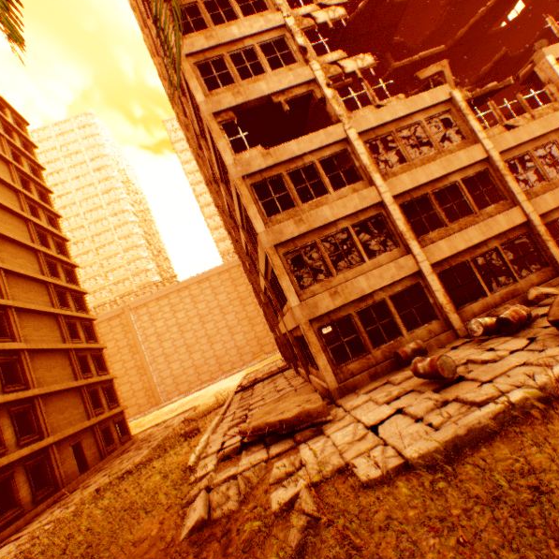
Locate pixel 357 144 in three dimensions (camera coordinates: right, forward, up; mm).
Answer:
(3096, 12040, 5363)

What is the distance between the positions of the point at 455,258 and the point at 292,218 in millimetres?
6389

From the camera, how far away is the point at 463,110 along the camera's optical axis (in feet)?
41.6

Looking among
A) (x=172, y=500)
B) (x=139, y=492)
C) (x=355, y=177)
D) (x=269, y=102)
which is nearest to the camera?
(x=172, y=500)

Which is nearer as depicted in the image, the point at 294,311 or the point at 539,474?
the point at 539,474

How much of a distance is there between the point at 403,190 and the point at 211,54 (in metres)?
9.84

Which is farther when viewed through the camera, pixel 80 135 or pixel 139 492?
pixel 80 135

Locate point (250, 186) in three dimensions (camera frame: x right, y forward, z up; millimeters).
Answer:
(-1120, 11619, 3566)

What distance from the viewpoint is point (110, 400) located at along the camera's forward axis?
27978mm

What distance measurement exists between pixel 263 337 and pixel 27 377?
125 ft

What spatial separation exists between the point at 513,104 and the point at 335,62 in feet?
68.2

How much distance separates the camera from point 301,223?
11.3 m

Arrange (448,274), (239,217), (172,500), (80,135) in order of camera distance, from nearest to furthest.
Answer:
1. (172,500)
2. (239,217)
3. (448,274)
4. (80,135)

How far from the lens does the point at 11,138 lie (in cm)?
3007

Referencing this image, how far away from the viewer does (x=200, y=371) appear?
52540 millimetres

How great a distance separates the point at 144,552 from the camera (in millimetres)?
6813

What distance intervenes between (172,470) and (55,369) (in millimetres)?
17734

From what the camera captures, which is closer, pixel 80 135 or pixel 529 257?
pixel 529 257

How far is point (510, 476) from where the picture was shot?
3.65 metres

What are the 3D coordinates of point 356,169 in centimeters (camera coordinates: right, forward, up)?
(308, 1209, 442)

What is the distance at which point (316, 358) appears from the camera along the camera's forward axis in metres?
10.2

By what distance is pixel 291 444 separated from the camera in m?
8.04

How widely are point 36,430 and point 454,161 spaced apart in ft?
86.8
